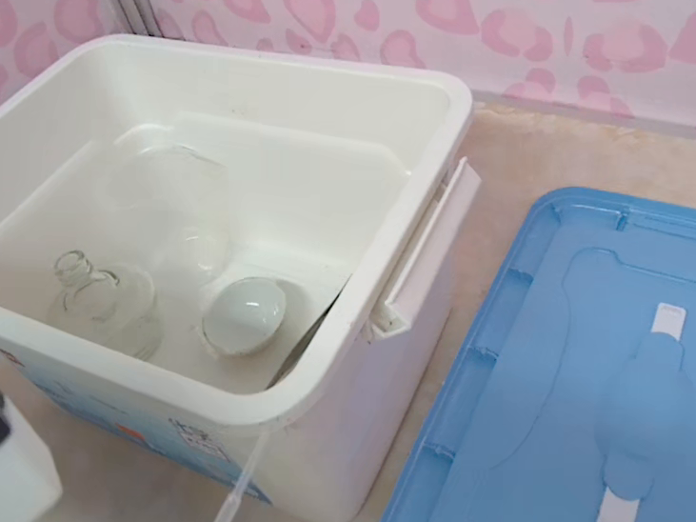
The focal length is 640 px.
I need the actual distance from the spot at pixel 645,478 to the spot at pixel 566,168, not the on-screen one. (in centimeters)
about 28 cm
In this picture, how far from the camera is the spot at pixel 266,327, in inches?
about 19 in
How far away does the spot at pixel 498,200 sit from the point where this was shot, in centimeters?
about 55 cm
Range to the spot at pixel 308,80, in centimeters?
about 43 cm
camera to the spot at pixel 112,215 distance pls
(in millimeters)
about 531 mm
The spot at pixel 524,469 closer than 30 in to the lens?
yes
